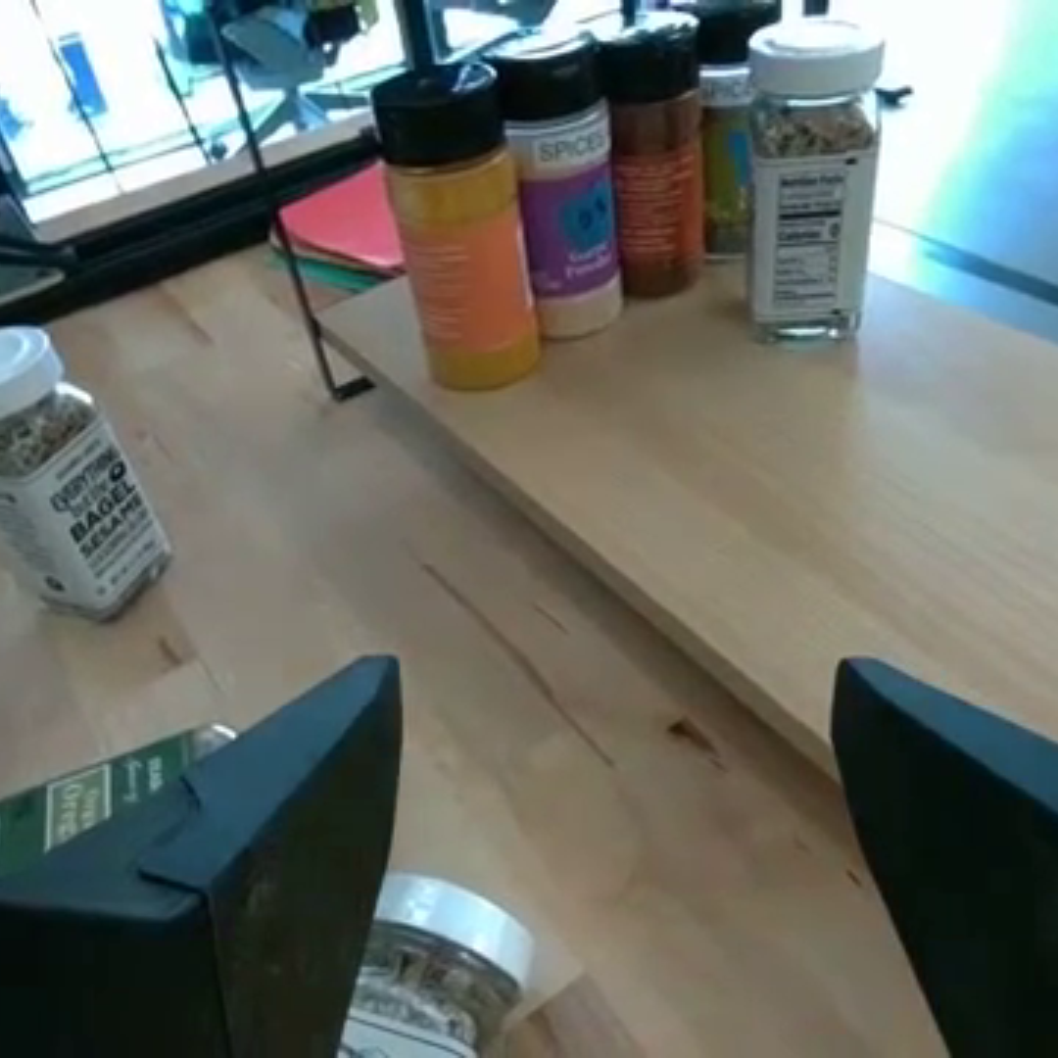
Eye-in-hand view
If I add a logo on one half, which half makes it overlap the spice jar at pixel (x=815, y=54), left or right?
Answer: right
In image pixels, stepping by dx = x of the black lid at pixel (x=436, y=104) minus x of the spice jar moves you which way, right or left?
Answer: left
